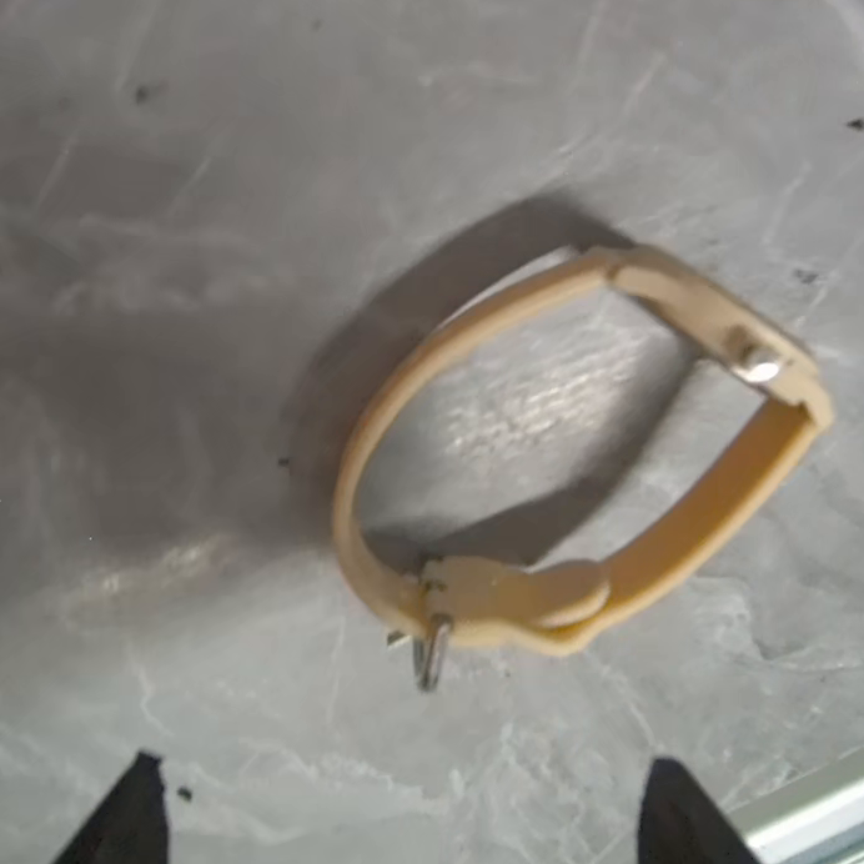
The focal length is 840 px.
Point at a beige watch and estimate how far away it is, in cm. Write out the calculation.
Position in the image: (467, 603)
Edge pixels: (360, 599), (754, 313)
Apparent span = √((754 − 360)² + (599 − 313)²) = 487 px
Physical span ≈ 7.6 cm
Distance from the camera = focal length × physical span / apparent span = 840 × 7.6 / 487 = 13.1 cm
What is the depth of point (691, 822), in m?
0.08
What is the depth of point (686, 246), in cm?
14.1
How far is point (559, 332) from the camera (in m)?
0.14
